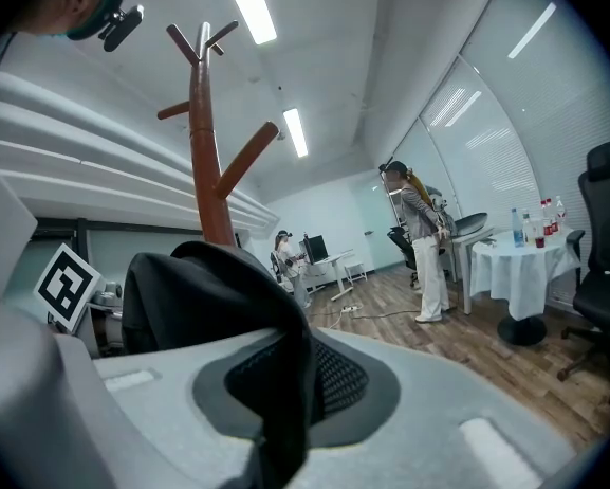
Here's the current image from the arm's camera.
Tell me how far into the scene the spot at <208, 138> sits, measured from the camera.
That's 155mm.
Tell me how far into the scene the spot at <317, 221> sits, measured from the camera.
That's 4083mm.
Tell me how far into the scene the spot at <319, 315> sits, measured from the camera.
That's 2461mm.
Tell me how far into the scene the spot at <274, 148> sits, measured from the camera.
That's 3290mm.
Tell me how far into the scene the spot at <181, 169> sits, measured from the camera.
That's 1101mm.
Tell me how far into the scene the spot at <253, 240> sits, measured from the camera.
That's 3329mm.
